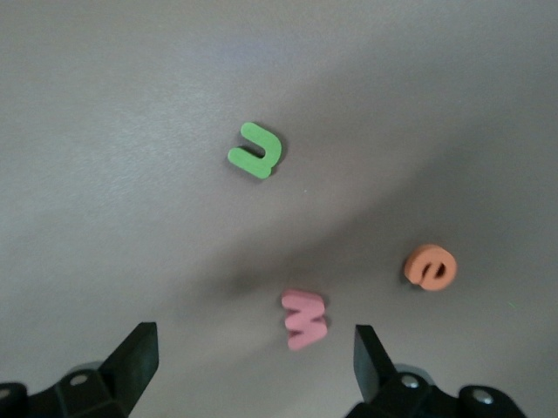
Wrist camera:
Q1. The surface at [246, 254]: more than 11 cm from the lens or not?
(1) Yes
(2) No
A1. 1

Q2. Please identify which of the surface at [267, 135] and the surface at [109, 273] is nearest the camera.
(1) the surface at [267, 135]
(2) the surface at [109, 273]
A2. 1

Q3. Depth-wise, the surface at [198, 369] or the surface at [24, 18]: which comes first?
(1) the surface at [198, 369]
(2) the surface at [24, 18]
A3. 2

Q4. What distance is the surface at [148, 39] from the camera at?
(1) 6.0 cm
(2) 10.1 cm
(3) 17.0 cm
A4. 3

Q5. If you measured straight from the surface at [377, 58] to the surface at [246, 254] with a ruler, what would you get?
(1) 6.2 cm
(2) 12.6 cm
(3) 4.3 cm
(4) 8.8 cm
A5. 2

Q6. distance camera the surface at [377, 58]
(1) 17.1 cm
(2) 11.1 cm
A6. 1

